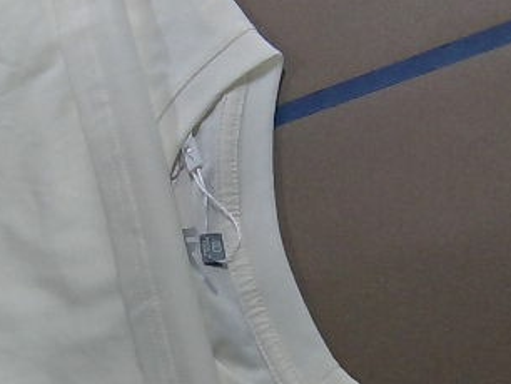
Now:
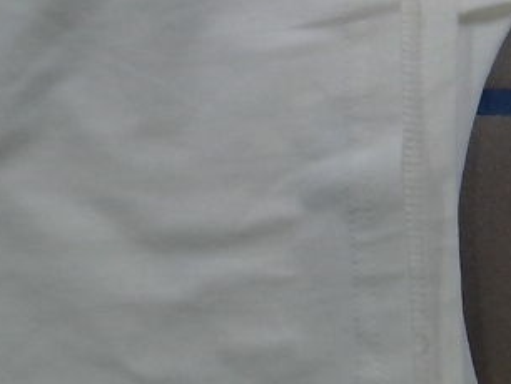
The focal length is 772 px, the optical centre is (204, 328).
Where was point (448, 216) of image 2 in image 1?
[267, 222]
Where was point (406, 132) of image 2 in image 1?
[225, 173]
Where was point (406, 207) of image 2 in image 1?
[237, 225]
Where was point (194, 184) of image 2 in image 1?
[98, 253]
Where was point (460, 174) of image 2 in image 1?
[268, 190]
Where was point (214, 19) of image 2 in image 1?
[86, 138]
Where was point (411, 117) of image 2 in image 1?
[226, 161]
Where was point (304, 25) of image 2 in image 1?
[142, 123]
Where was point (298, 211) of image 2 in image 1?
[167, 250]
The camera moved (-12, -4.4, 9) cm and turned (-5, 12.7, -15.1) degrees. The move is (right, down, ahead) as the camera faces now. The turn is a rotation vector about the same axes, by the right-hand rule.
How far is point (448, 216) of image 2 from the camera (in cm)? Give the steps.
Match in image 1: (267, 222)
Lens distortion: small
Without the rotation = (267, 222) rotated by (5, -12.7, 15.1) degrees = (132, 150)
Disparity in x = 132 - 448 = -316 px
Pixels from centre = 132 - 204 = -72 px
Depth = (focal length · move right - pixels from centre · move ahead) / disparity = (772 · (-12) - (-72) · 9) / (-316) = (-9264 - (-648)) / (-316) = -8616 / (-316) = 27.3 cm
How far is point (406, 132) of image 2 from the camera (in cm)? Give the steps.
Match in image 1: (225, 173)
Lens distortion: small
Without the rotation = (225, 173) rotated by (5, -12.7, 15.1) degrees = (103, 88)
Disparity in x = 103 - 406 = -303 px
Pixels from centre = 103 - 204 = -101 px
Depth = (focal length · move right - pixels from centre · move ahead) / disparity = (772 · (-12) - (-101) · 9) / (-303) = (-9264 - (-909)) / (-303) = -8355 / (-303) = 27.6 cm
